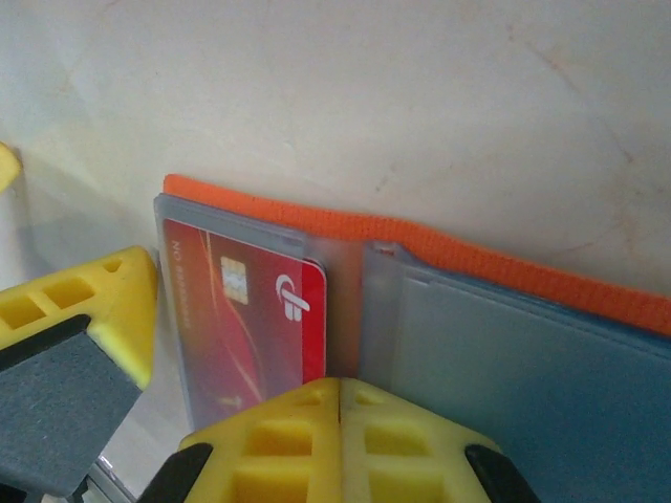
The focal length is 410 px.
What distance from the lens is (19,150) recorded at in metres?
0.17

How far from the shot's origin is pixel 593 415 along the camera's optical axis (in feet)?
0.22

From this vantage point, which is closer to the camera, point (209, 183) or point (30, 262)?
point (209, 183)

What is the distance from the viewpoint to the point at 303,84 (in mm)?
83

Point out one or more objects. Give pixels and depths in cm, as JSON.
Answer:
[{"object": "red credit card", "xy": [247, 304], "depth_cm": 10.7}, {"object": "open card holder", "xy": [451, 247], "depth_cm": 7.5}]

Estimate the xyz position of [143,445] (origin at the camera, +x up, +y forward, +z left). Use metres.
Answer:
(-0.097, 0.203, 0.095)

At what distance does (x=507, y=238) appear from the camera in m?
0.07

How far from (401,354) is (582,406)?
3.3 centimetres

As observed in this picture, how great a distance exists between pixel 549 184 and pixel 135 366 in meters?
0.11

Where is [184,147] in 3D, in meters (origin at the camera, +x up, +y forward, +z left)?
(0.028, 0.110, 0.040)

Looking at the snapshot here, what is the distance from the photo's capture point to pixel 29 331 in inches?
3.65

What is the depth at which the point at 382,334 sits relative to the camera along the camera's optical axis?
0.09 meters

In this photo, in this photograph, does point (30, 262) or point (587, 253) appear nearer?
point (587, 253)

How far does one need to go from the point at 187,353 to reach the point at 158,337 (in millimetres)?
27

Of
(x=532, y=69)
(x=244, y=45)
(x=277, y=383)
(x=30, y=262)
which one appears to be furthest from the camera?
(x=30, y=262)

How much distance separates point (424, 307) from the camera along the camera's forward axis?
7.9 cm

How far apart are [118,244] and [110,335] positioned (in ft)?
0.19

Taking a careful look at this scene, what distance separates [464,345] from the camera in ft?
0.25
